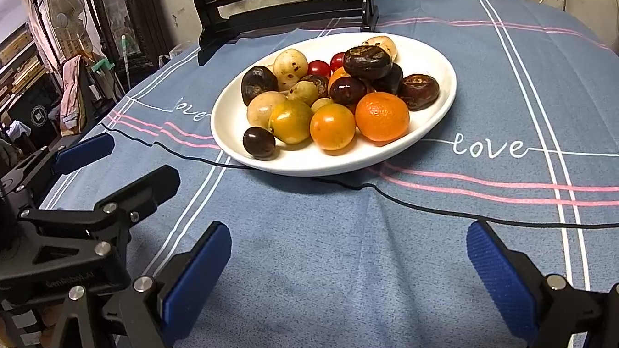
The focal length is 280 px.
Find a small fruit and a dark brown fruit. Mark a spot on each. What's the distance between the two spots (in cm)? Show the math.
Small fruit: at (332, 123), depth ~ 22.2 cm
Dark brown fruit: at (419, 90), depth ~ 25.5 cm
Difference in the image plane ~ 8.5 cm
Depth difference = 25.5 - 22.2 = 3.3 cm
Total distance = sqrt(difference in the image plane**2 + depth difference**2) = sqrt(8.5**2 + 3.3**2) = 9.1 cm
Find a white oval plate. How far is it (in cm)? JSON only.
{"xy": [416, 57], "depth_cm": 32.0}
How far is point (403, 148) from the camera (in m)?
0.200
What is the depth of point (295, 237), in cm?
19.1
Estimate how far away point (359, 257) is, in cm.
17.0
